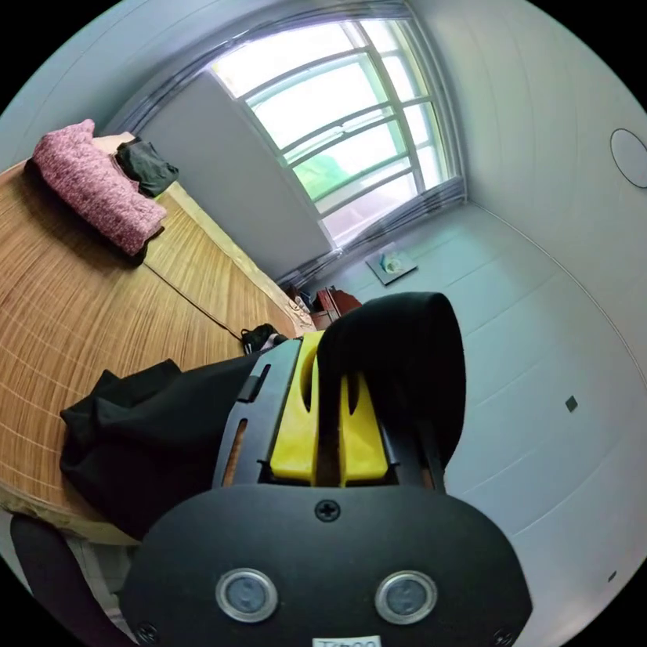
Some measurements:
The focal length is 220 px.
Looking at the spot at pixel 227,298 and the spot at pixel 467,457, the one further back is the spot at pixel 467,457.
Looking at the spot at pixel 301,264 and the spot at pixel 311,207, the one further back is the spot at pixel 301,264.
Looking at the spot at pixel 194,210 and the spot at pixel 265,233, the one further back is the spot at pixel 265,233.
Looking through the camera, the spot at pixel 272,152 is about 6 feet away.
